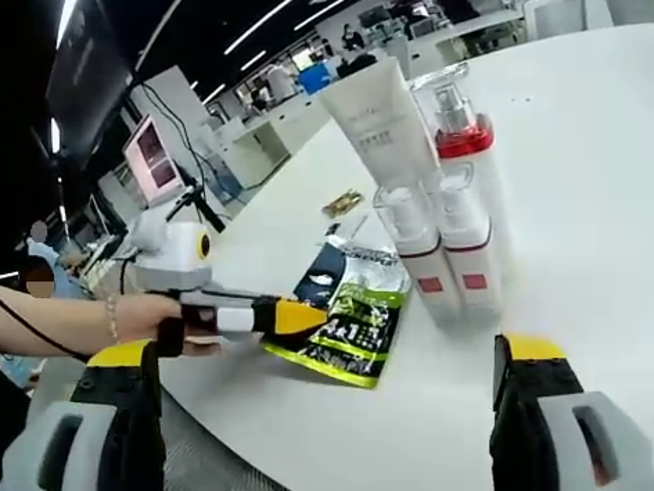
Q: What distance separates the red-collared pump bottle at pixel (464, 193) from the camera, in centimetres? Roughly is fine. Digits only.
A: 14
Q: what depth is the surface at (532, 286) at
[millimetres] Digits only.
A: 190
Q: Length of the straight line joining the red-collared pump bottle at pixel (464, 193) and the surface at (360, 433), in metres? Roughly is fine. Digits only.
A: 0.18
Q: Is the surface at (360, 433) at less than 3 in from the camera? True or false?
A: False.
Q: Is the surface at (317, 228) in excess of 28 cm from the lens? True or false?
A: True.
